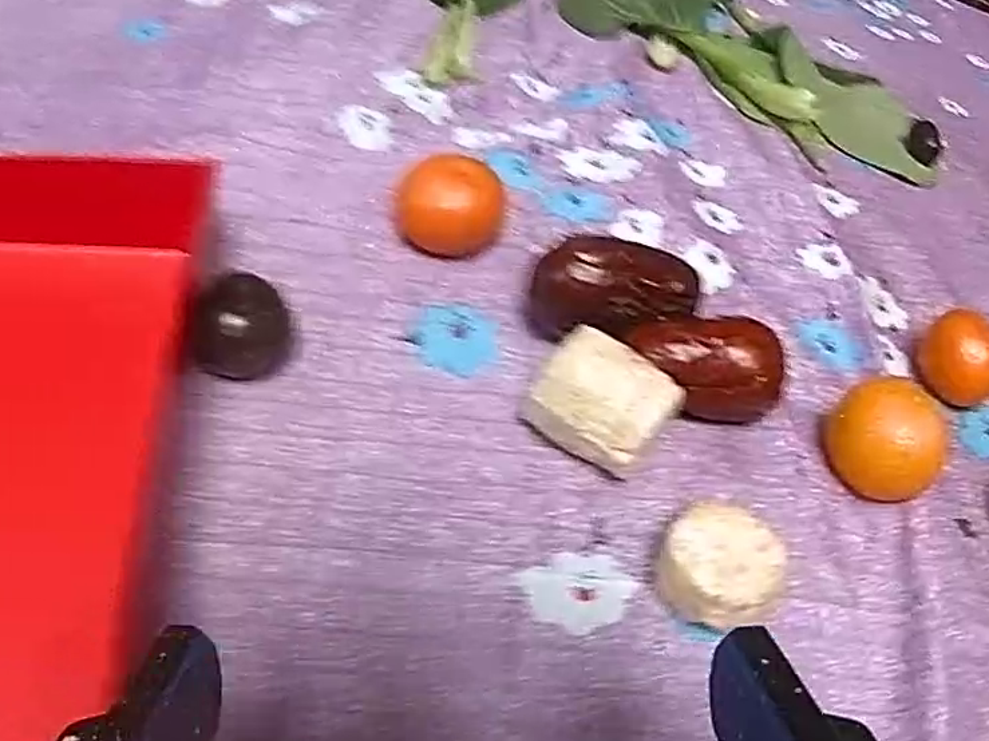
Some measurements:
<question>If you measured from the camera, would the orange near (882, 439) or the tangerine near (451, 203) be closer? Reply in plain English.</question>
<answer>Comparing the orange near (882, 439) with the tangerine near (451, 203), the nearer to the camera is the orange.</answer>
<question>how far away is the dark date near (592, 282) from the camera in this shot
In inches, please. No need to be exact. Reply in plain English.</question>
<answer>The estimated depth of the dark date near (592, 282) from the camera is 8 inches.</answer>
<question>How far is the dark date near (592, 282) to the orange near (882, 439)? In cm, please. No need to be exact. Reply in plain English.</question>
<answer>Straight-line distance, the dark date near (592, 282) to the orange near (882, 439): 9 centimeters.</answer>
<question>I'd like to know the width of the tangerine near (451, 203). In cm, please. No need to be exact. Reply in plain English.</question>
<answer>The tangerine near (451, 203) measures 3 centimeters across.</answer>
